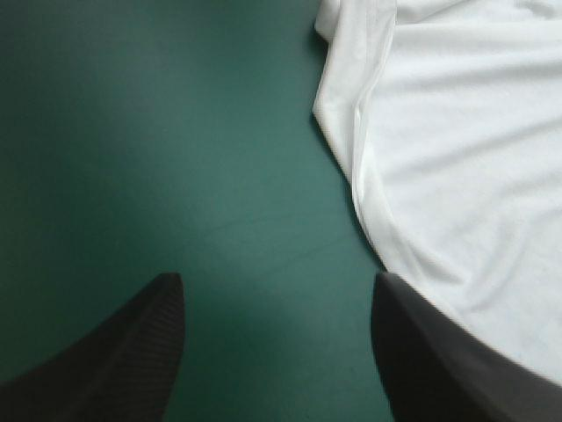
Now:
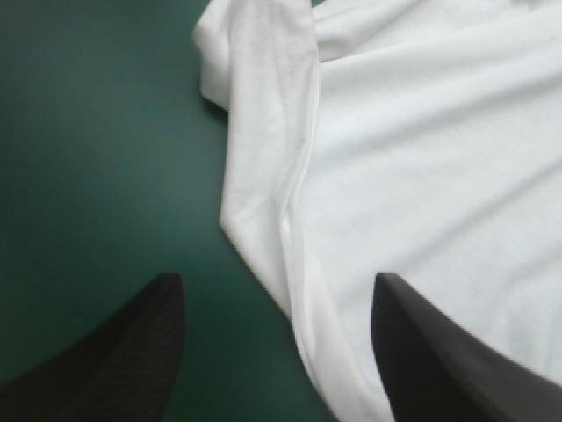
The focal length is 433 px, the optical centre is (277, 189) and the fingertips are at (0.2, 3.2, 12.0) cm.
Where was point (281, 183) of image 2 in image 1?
[357, 92]
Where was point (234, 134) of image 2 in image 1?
[333, 52]
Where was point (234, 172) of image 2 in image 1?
[329, 75]
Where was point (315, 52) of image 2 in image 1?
[395, 10]
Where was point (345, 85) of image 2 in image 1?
[408, 44]
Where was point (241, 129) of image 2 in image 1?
[339, 47]
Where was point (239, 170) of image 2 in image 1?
[333, 75]
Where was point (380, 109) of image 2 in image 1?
[430, 63]
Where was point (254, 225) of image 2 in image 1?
[335, 115]
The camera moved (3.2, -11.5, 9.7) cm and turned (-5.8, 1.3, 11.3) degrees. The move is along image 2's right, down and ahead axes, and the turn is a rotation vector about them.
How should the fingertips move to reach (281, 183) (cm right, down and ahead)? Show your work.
In image 1: (357, 92)
Lens distortion: small
Without the rotation = (357, 92) rotated by (5.8, -1.3, -11.3) degrees = (324, 32)
Shift in y = 32 - 183 = -151 px
Pixels from centre = 32 - 189 = -157 px
Depth = (focal length · move down - pixels from centre · move ahead) / shift = (433 · (-11.5) - (-157) · 9.7) / (-151) = (-4979.5 - (-1522.9)) / (-151) = -3456.6 / (-151) = 22.9 cm
Right of the camera = (x - centre x) · depth / focal length = (281 - 277) · 22.9 / 433 = 0.2 cm
Down from the camera = (y - centre y) · depth / focal length = (183 - 189) · 22.9 / 433 = -0.3 cm
Offset = (right, down, depth) - fingertips = (0.2, -0.3, 22.9) - (0.2, 3.2, 12.0) = (0.0, -3.5, 10.9) cm
Would the fingertips close on that exact spot? no
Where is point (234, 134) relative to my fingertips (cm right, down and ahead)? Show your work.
In image 1: (333, 52)
Lens distortion: small
Without the rotation = (333, 52) rotated by (5.8, -1.3, -11.3) degrees = (292, -5)
Shift in y = -5 - 134 = -139 px
Pixels from centre = -5 - 189 = -194 px
Depth = (focal length · move down - pixels from centre · move ahead) / shift = (433 · (-11.5) - (-194) · 9.7) / (-139) = (-4979.5 - (-1881.8)) / (-139) = -3097.7 / (-139) = 22.3 cm
Right of the camera = (x - centre x) · depth / focal length = (234 - 277) · 22.3 / 433 = -2.2 cm
Down from the camera = (y - centre y) · depth / focal length = (134 - 189) · 22.3 / 433 = -2.8 cm
Offset = (right, down, depth) - fingertips = (-2.2, -2.8, 22.3) - (0.2, 3.2, 12.0) = (-2.4, -6.0, 10.3) cm
Would the fingertips close on that exact spot? no
